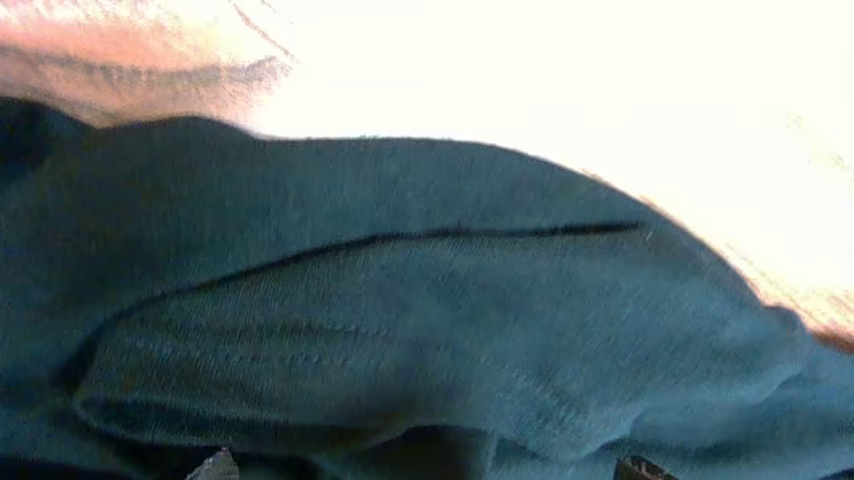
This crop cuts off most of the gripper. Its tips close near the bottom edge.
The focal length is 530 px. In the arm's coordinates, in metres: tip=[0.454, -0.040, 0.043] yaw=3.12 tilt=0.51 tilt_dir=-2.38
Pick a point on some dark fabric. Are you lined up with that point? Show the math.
Dark fabric: pixel (405, 314)
Going straight down, the gripper lands at: (376, 424)
Error right in the picture ≈ 0.006 m
Error up in the picture ≈ 0.026 m
Picture right, in the arm's axes = (cos(yaw), sin(yaw)) = (cos(3.12), sin(3.12)) = (-1.000, 0.022)
Picture up, in the arm's axes = (-sin(yaw), cos(yaw)) = (-0.022, -1.000)
Move = error right × picture right + error up × picture up = 0.006 × (-1.000, 0.022) + 0.026 × (-0.022, -1.000) = (-0.007, -0.026) m
New position = tip + move = (0.454, -0.040) + (-0.007, -0.026) = (0.447, -0.066) m
Distance to move = √((-0.007)² + (-0.026)²) = 0.027 m
Lined up (within 0.02 m)? 0.027 ≥ 0.02, so no
